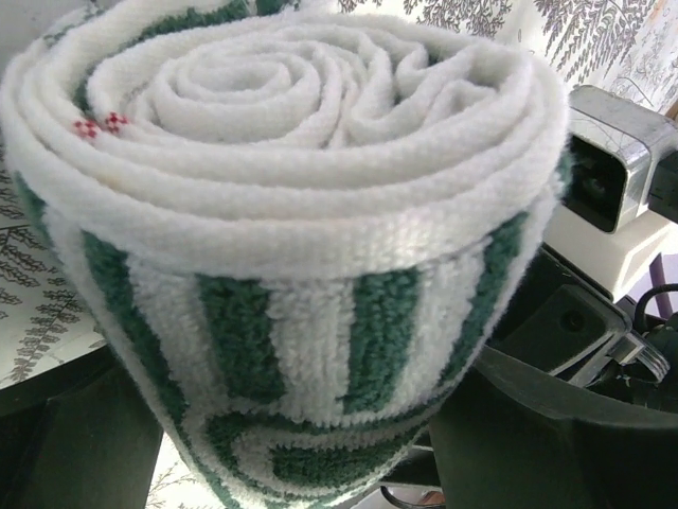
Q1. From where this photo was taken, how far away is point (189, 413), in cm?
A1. 7.2

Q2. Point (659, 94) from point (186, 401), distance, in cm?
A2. 50.7

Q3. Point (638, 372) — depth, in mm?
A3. 221

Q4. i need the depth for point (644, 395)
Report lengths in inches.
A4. 8.7

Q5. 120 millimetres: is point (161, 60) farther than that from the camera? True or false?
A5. False

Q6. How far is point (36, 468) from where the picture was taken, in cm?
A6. 6.3

